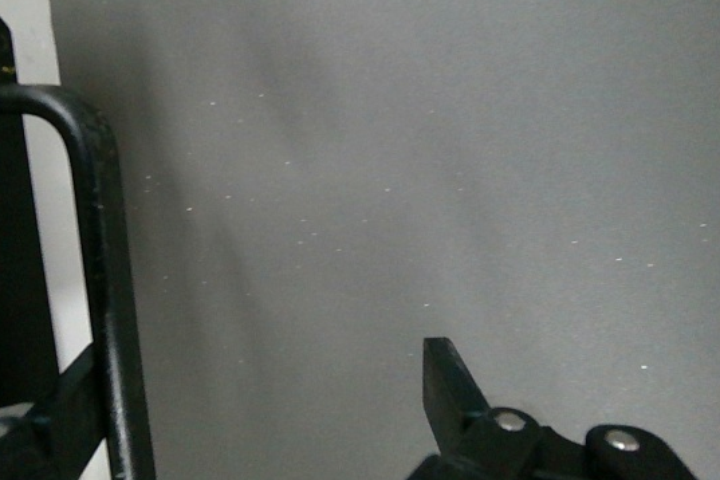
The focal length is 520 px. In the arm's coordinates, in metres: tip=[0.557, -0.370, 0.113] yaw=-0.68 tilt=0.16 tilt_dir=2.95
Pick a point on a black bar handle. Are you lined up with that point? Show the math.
Black bar handle: at (103, 294)
Where the gripper would land: (319, 255)
Error right in the picture ≈ -0.032 m
Error up in the picture ≈ 0.041 m, ignoring height (the point only appears below the landing spot because of the viewpoint)
Picture right, in the arm's axes = (cos(yaw), sin(yaw)) = (cos(-0.68), sin(-0.68)) = (0.778, -0.629)
Picture up, in the arm's axes = (-sin(yaw), cos(yaw)) = (0.629, 0.778)
Move = error right × picture right + error up × picture up = -0.032 × (0.778, -0.629) + 0.041 × (0.629, 0.778) = (0.001, 0.052) m
New position = tip + move = (0.557, -0.370) + (0.001, 0.052) = (0.558, -0.318) m
Length of the move = √(0.001² + 0.052²) = 0.052 m
Lined up (within 0.02 m)? 0.052 ≥ 0.02, so no
